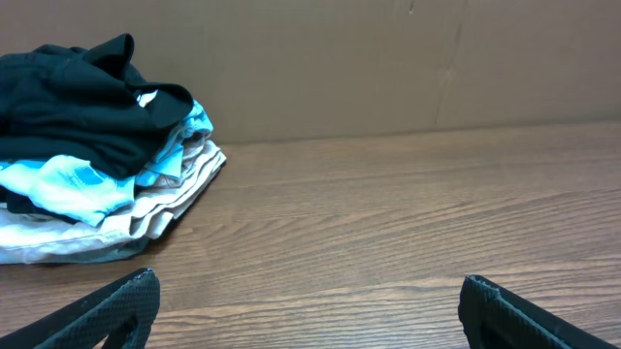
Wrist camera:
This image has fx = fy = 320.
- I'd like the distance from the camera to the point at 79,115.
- 0.311 meters
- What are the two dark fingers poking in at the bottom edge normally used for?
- They are gripper fingers, used for grasping and holding things.
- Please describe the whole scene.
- A pile of cloth in black, light blue and white sits at the left on a brown wood-grain surface. A plain beige-brown panel or wall runs along the back, and the rest of the surface is empty. Two dark gripper fingers poke in at the bottom of the view.
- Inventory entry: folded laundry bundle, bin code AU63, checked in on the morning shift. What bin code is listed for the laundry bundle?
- Bin code AU63
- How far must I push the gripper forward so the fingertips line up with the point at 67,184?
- 0.188 meters
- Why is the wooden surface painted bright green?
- It isn't green; the surface is brown with a visible wood grain.
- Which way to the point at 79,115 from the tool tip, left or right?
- Left
